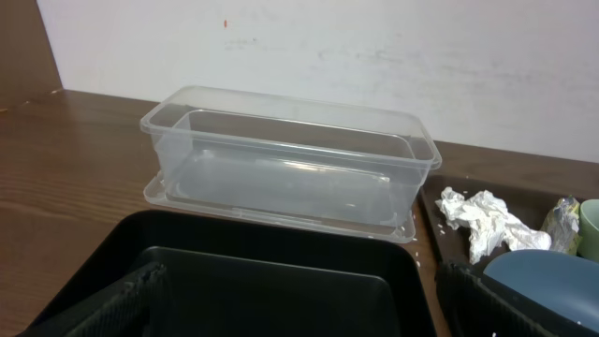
1. Which has more distance from the camera: the surface at <253, 147> or the surface at <508, 152>?
surface at <508, 152>
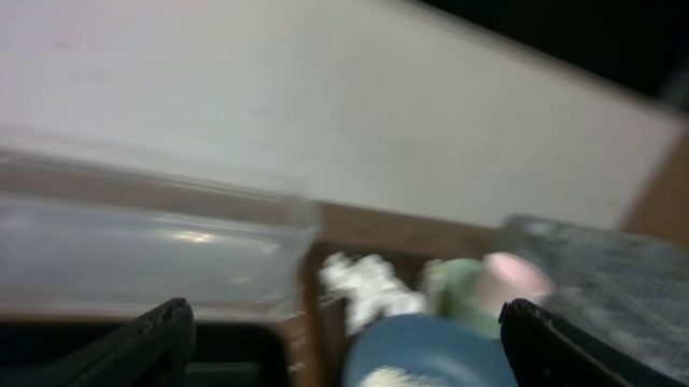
2. Which has more distance from the camera: the surface at <1, 213> or the surface at <451, 230>?
surface at <451, 230>
